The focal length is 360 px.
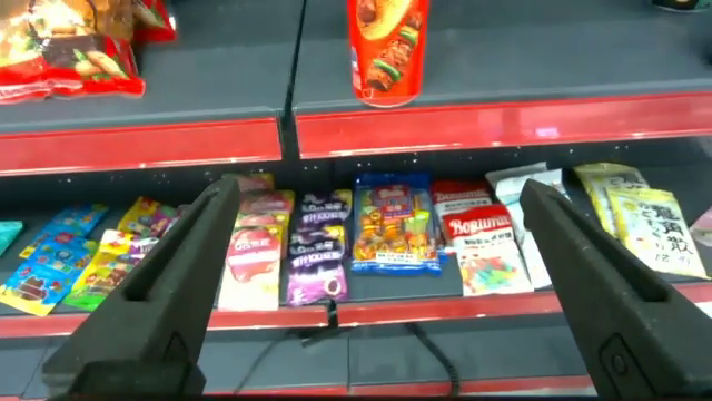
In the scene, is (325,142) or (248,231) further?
(248,231)

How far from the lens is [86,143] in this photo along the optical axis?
340 millimetres

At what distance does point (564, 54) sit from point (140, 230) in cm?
78.3

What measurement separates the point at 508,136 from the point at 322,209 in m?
0.471

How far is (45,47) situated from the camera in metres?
0.354

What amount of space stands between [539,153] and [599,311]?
0.801 meters

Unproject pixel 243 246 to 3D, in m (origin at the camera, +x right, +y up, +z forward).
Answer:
(-0.212, -0.074, 0.683)

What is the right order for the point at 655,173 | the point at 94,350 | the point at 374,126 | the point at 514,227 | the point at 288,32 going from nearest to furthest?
the point at 94,350 < the point at 374,126 < the point at 288,32 < the point at 514,227 < the point at 655,173

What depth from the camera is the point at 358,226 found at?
697 millimetres

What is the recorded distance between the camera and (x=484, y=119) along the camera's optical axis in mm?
324

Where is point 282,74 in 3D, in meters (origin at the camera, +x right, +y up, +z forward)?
(-0.078, 0.138, 0.379)

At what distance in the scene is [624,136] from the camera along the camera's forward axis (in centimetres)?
33.4

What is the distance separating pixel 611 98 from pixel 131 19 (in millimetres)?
489

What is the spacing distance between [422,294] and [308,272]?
206 mm

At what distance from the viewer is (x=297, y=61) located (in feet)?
1.297

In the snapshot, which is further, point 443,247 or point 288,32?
point 443,247

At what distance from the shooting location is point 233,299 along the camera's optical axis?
2.134ft

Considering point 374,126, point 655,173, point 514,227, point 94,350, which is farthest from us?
point 655,173

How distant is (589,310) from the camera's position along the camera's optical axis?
0.091m

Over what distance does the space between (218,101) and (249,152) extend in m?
0.058

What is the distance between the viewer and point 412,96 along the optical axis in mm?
318

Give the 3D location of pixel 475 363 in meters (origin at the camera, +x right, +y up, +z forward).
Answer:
(0.304, -0.401, 0.936)

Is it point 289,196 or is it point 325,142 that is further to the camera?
point 289,196
